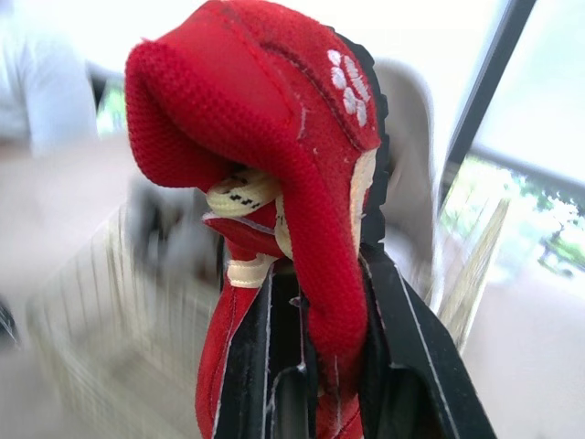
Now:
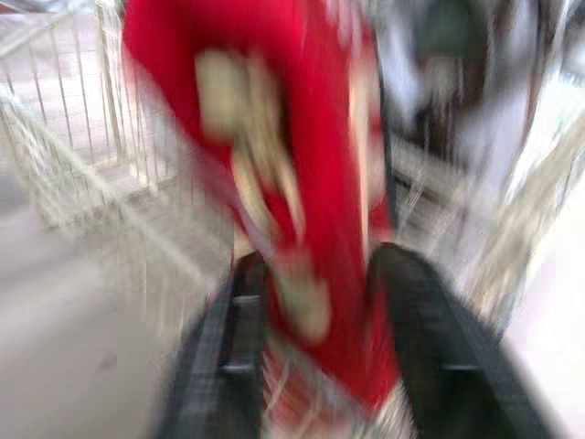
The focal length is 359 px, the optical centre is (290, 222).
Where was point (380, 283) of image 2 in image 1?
on the gripper
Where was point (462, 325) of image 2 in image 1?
on the gripper
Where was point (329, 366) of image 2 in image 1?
out of view
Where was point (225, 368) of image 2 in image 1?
on the gripper
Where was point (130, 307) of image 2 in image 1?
out of view
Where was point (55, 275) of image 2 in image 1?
out of view
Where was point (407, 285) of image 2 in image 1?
on the gripper
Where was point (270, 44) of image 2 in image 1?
moved
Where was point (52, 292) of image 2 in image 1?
out of view
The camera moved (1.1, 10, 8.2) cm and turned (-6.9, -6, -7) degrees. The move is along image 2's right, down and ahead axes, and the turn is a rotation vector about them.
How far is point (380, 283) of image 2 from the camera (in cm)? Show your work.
In image 1: it moves with the camera, so can't triangulate
Depth by eye ~ 8.2 cm
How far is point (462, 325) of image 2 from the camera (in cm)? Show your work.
In image 1: it moves with the camera, so can't triangulate
Depth by eye ~ 6.7 cm
